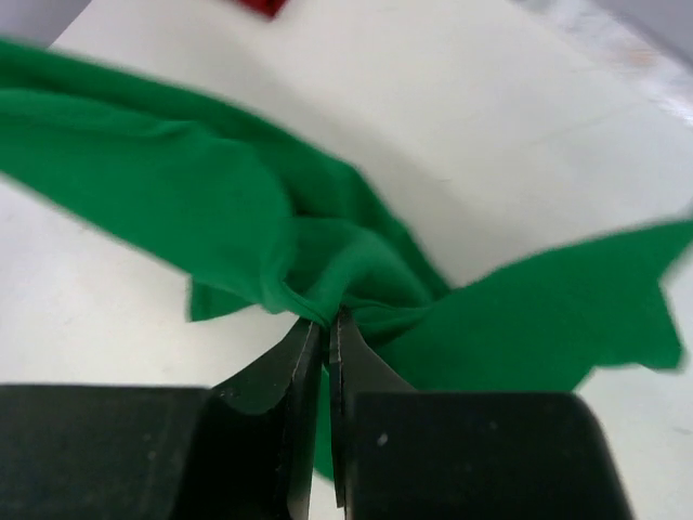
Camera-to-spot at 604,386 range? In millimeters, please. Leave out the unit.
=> 326
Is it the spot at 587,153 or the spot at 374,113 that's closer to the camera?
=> spot at 587,153
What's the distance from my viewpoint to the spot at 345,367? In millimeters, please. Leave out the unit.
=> 90
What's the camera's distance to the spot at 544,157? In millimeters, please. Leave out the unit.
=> 365
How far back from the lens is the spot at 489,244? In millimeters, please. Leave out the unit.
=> 366
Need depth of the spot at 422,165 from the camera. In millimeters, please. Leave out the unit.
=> 393
